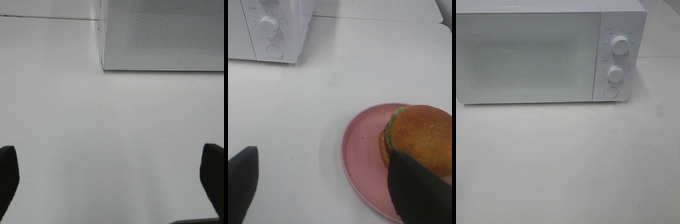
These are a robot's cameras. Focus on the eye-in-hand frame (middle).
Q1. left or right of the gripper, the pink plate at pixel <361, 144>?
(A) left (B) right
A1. (B)

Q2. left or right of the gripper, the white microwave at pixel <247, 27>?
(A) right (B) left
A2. (B)

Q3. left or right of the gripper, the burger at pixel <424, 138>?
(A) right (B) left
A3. (A)

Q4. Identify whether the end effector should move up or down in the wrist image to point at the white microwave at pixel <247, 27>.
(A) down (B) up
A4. (B)

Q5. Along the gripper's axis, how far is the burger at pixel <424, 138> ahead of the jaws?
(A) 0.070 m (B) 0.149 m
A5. (B)

